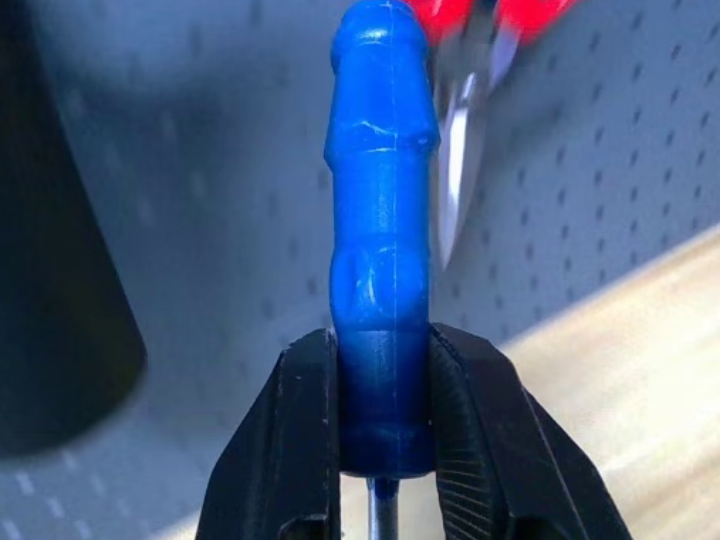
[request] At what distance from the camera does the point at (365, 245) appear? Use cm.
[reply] approx. 9.5 cm
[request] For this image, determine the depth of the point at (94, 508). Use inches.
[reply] approx. 10.7 in
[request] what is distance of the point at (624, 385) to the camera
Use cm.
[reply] approx. 31.0 cm
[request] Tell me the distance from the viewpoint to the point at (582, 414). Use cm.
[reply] approx. 30.3 cm
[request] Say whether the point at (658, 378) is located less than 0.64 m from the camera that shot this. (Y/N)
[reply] Y
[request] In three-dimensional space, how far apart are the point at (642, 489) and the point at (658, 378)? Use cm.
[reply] approx. 6.8 cm
